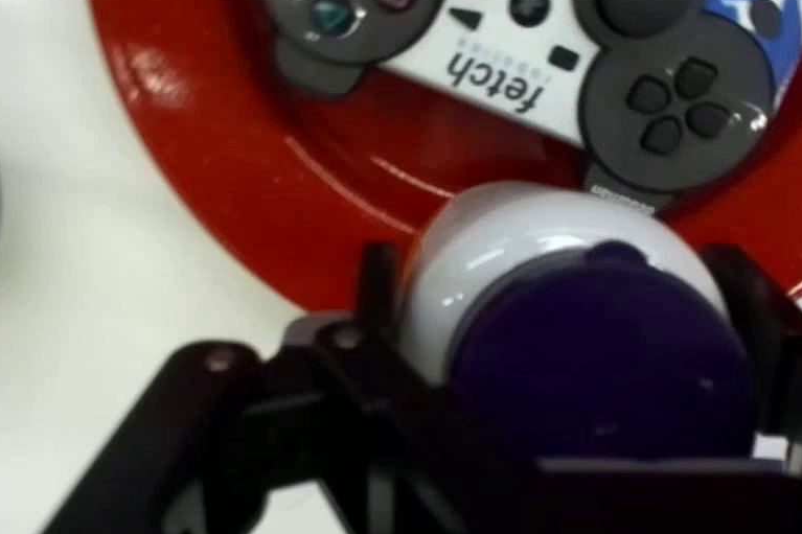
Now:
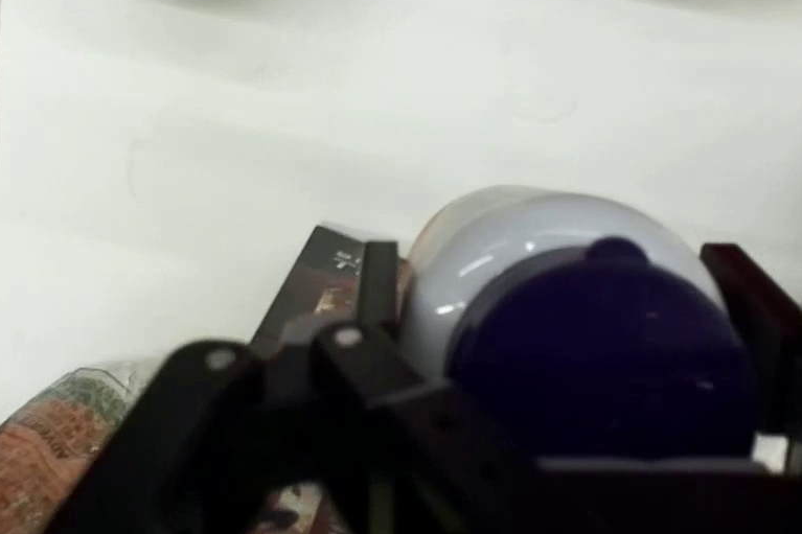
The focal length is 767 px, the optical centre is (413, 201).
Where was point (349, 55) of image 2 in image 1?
[34, 426]
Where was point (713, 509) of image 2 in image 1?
on the gripper
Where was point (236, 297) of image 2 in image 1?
out of view
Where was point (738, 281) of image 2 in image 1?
on the gripper
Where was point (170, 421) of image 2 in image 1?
on the gripper
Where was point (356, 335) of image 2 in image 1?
on the gripper
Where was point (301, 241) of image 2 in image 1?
out of view
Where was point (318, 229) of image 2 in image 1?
out of view
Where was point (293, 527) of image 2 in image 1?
out of view
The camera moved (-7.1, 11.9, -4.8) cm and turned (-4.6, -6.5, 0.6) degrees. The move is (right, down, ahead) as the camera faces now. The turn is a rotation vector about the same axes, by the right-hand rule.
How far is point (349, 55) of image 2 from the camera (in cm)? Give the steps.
Match in image 1: (34, 426)
Lens distortion: small
Without the rotation = (34, 426) rotated by (4.6, 6.5, -0.6) degrees = (145, 355)
Shift in y = 355 − 55 = 300 px
Pixels from centre = 355 − 201 = 154 px
Depth = (focal length × move down − pixels from centre × move ahead) ÷ shift = (767 × 11.9 − 154 × (-4.8)) ÷ 300 = (9127.3 − (-739.2)) ÷ 300 = 9866.5 ÷ 300 = 32.9 cm
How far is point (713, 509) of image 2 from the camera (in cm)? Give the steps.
Match in image 1: it moves with the camera, so can't triangulate
Depth ≈ 8.8 cm
